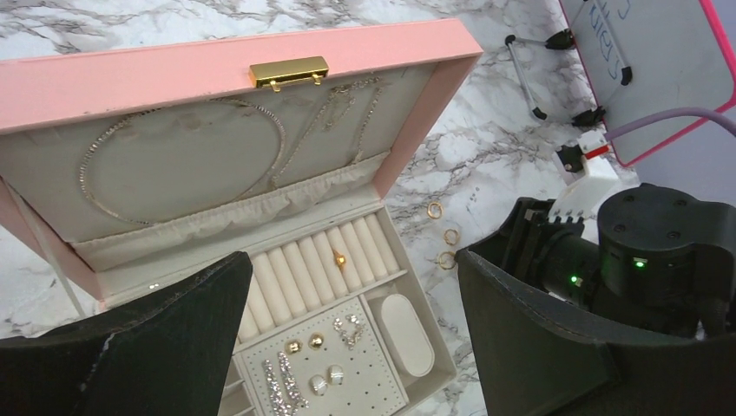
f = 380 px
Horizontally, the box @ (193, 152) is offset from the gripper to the left.
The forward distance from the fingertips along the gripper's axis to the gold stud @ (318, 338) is 3 cm.
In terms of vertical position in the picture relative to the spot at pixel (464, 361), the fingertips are further up.
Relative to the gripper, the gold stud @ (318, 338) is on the left.
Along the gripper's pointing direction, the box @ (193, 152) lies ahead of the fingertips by 6 cm.
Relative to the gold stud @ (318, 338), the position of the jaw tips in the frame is higher.
